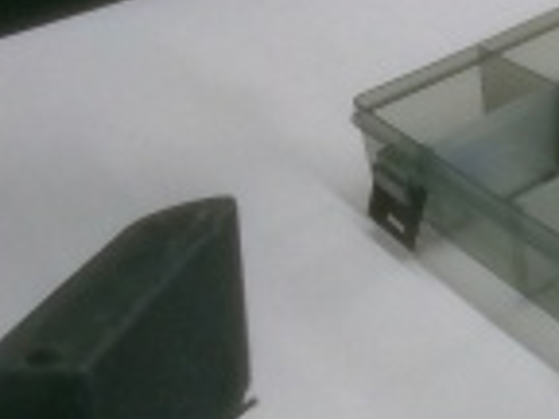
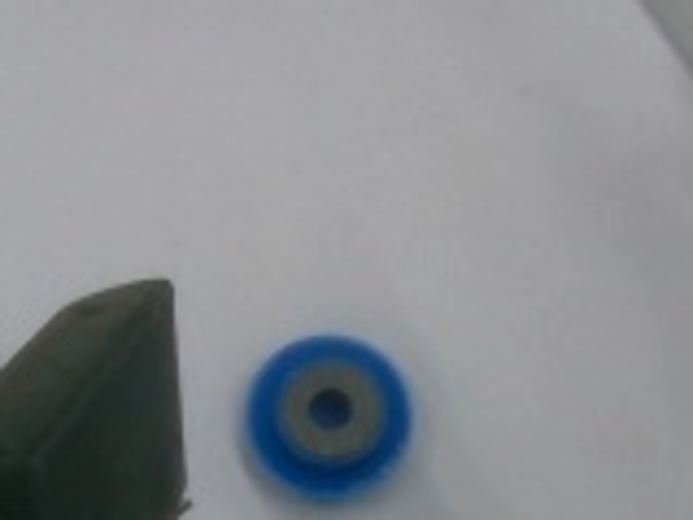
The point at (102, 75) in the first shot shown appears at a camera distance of 19 in.
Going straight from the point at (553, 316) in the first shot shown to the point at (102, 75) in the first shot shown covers 12 in.
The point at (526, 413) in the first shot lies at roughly 10 in from the camera.
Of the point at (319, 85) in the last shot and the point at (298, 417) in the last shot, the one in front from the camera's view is the point at (298, 417) in the last shot.
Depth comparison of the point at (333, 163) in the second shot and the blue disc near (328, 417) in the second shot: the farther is the point at (333, 163) in the second shot.
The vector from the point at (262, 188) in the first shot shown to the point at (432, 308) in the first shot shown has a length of 4 in.
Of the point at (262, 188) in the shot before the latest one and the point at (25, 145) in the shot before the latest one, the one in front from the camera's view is the point at (262, 188) in the shot before the latest one.
